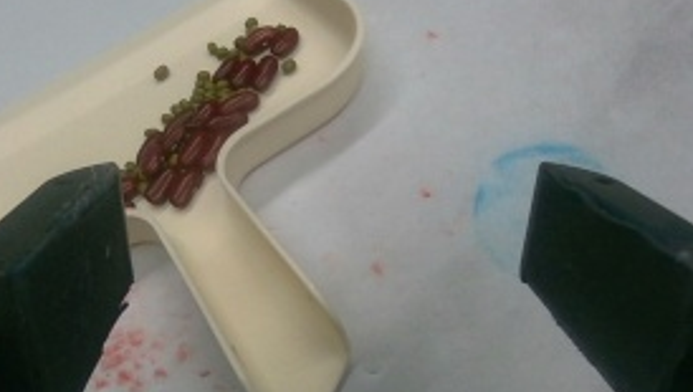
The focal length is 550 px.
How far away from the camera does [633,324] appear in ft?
0.27

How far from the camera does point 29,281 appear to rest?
6.7cm

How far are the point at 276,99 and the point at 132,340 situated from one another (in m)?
0.10

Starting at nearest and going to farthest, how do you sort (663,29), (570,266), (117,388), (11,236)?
(11,236) < (570,266) < (117,388) < (663,29)

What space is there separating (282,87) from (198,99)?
0.03m

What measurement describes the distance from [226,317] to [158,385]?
0.03 meters

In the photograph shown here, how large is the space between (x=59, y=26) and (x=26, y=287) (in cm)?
22.8

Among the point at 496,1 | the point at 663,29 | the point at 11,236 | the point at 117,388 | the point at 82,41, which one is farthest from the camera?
the point at 82,41

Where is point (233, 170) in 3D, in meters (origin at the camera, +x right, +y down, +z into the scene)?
(-0.037, -0.008, 0.177)

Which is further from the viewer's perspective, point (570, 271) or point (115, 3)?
point (115, 3)

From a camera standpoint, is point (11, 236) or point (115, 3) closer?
point (11, 236)

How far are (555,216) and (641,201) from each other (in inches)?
0.52

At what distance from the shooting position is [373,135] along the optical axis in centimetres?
18.7

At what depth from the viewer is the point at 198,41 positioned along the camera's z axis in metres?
0.23

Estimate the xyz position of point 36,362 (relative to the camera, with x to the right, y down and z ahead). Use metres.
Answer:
(-0.041, 0.022, 0.068)

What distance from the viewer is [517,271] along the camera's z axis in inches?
6.00

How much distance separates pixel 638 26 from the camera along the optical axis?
20.0 centimetres

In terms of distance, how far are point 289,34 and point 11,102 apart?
0.403 feet

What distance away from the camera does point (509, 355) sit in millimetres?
140

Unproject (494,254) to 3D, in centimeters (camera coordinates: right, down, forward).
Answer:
(4.1, 1.7, 15.7)

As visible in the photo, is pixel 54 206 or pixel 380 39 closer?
pixel 54 206

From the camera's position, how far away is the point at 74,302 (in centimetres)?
8.0

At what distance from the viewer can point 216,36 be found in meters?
0.23
